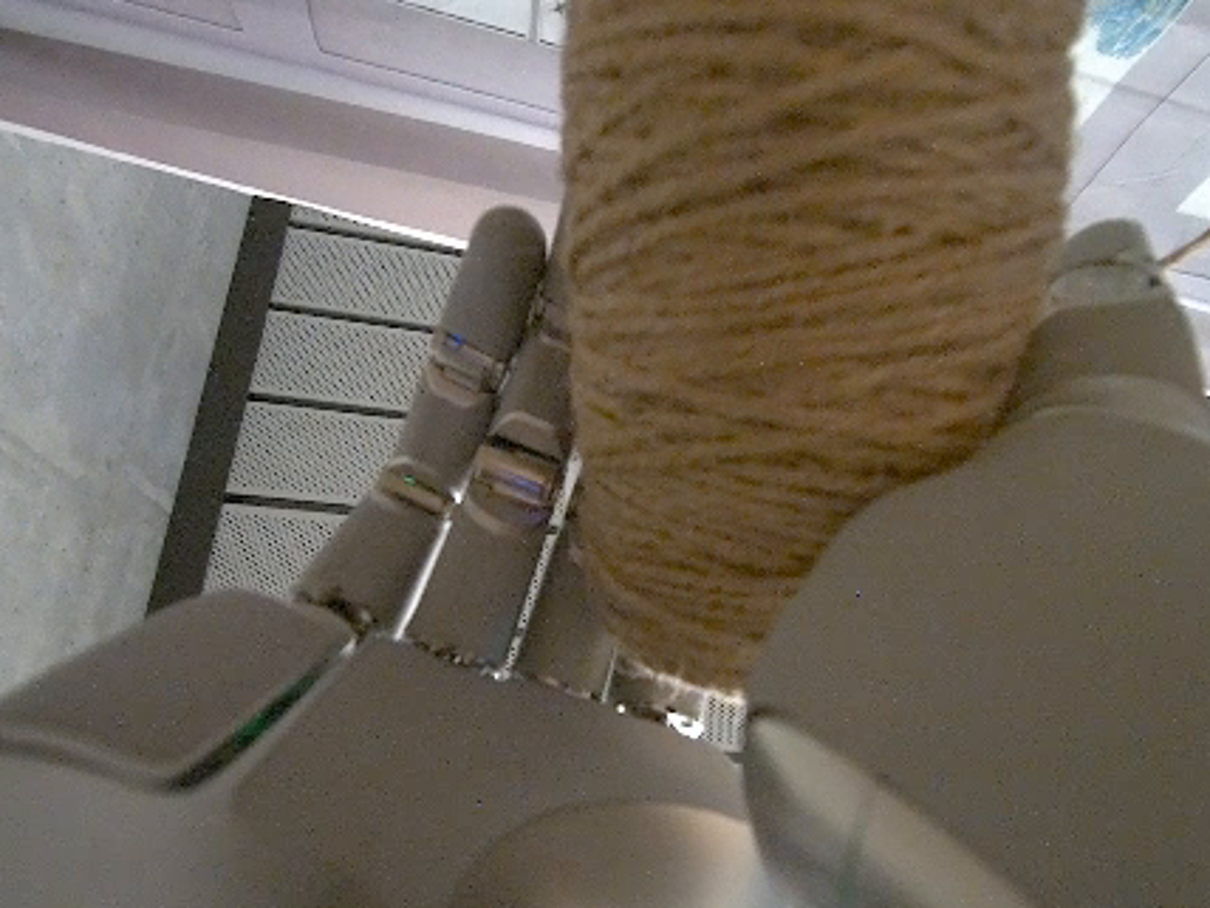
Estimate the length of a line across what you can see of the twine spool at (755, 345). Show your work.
True span ≈ 5.1 cm
Edges: (578, 345), (1021, 345)
Span in the image = 1021 − 578 = 443 px
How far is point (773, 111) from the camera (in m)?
0.06
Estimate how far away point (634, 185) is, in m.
0.07
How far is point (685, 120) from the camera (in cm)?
6.4
